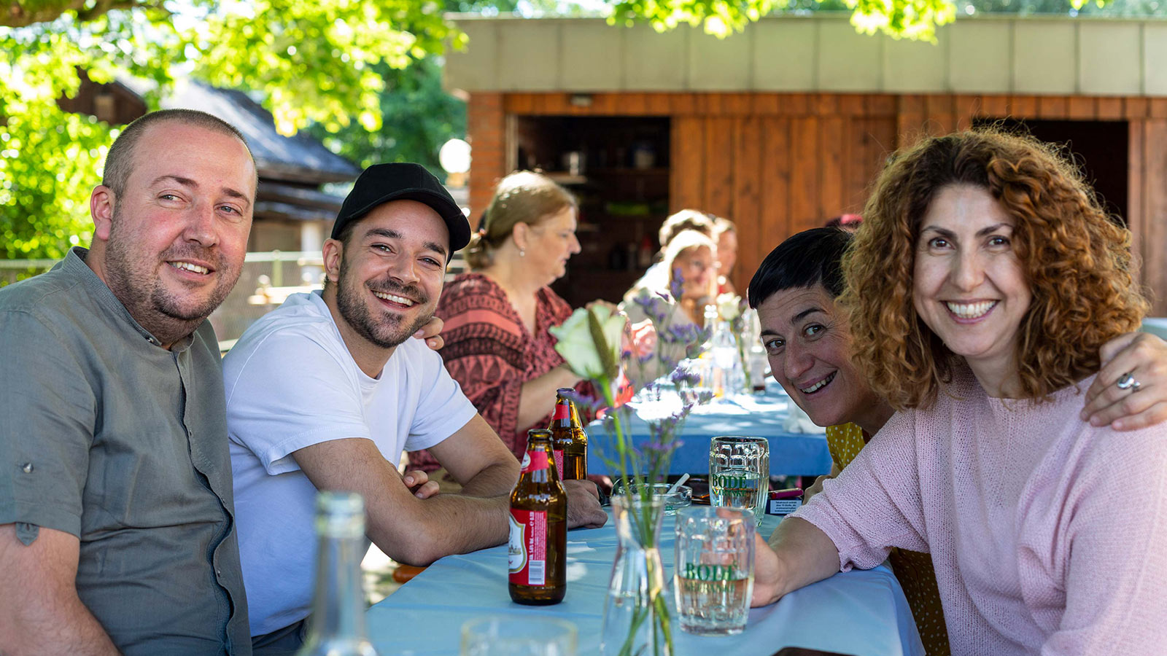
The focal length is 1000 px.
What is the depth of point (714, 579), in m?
1.605
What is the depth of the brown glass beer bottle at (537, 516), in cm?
173.4
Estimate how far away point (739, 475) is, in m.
2.316
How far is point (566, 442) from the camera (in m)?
2.578
